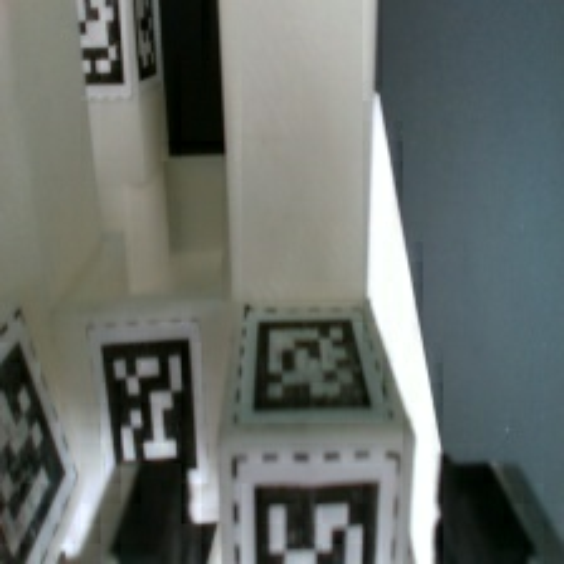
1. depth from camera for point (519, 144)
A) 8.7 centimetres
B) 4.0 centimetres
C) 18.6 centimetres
C) 18.6 centimetres
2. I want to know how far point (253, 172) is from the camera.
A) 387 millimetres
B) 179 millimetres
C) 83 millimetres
C) 83 millimetres
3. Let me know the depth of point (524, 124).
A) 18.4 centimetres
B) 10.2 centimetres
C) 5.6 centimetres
A) 18.4 centimetres
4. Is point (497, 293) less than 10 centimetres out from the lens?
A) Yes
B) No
B) No
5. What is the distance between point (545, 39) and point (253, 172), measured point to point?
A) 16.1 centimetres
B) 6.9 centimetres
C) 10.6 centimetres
A) 16.1 centimetres
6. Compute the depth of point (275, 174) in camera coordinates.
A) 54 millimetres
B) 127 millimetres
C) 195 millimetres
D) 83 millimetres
D) 83 millimetres
